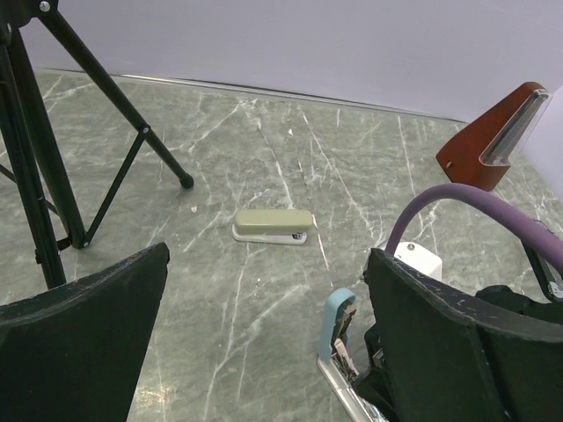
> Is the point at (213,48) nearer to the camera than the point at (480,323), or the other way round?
the point at (480,323)
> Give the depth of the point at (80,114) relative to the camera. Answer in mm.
528mm
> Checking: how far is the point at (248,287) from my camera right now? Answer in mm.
435mm
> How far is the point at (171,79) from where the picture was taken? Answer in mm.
641mm
